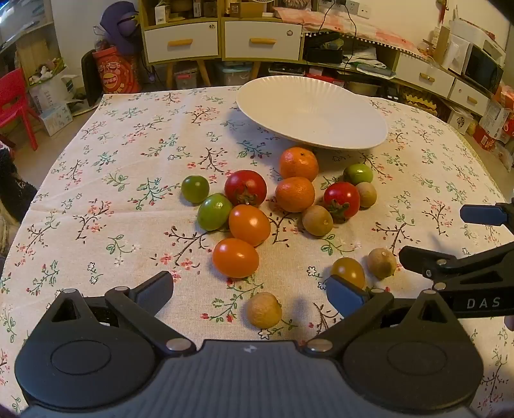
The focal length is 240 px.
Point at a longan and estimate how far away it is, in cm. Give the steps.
Pixel: (263, 310)
Edge pixels: (247, 320), (278, 301)
Apparent size = sqrt((278 - 247)^2 + (320 - 301)^2) = 36 px
True size ≈ 2.5 cm
Distance from the camera = focal length * true size / apparent size = 240 * 2.5 / 36 = 16.7 cm
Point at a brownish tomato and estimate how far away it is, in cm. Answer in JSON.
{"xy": [349, 271], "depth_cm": 16.9}
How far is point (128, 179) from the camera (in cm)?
25.2
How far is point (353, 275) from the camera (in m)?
0.17
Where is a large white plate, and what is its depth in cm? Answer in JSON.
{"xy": [308, 112], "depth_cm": 33.8}
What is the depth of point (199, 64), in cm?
101.5
